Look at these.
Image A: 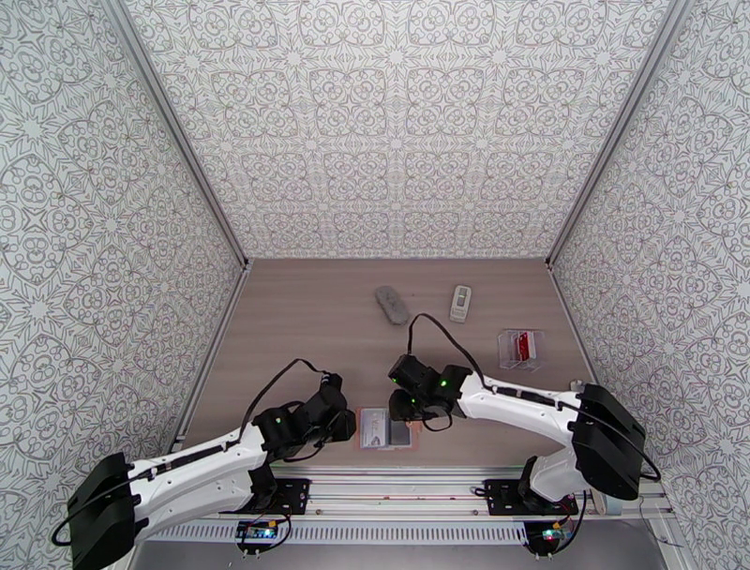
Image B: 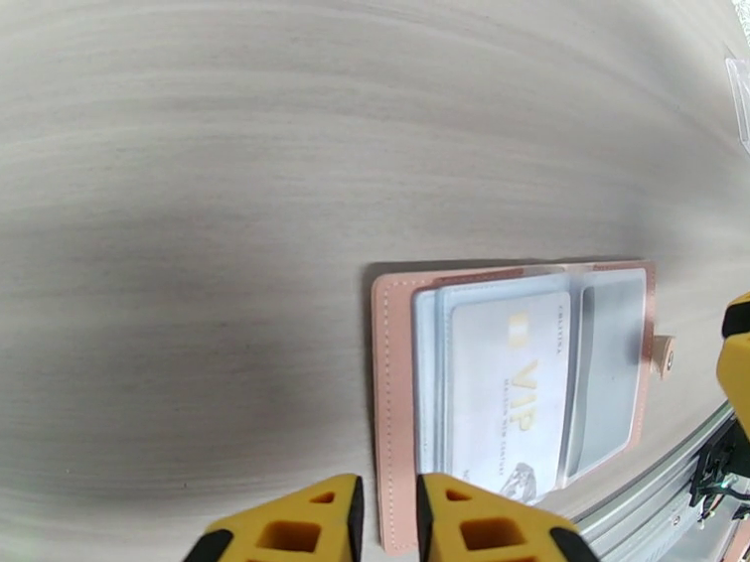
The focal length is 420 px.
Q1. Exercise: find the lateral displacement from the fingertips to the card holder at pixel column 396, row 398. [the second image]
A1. Right: 0.4 cm.

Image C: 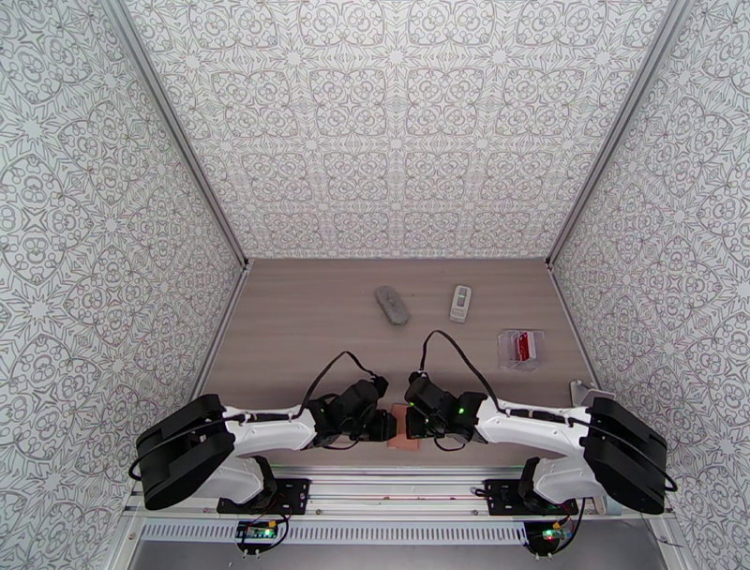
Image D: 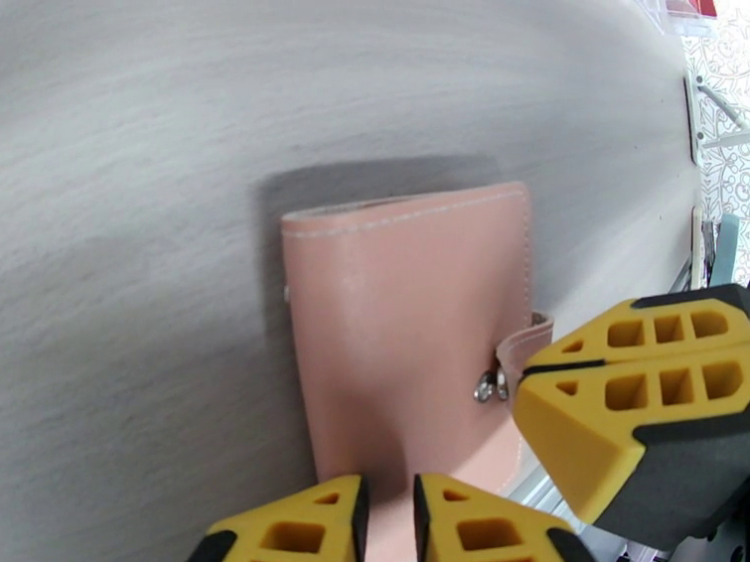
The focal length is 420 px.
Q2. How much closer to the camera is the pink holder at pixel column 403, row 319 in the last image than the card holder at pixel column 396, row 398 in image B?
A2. 4.5 cm.

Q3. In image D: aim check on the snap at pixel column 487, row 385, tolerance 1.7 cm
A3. No.

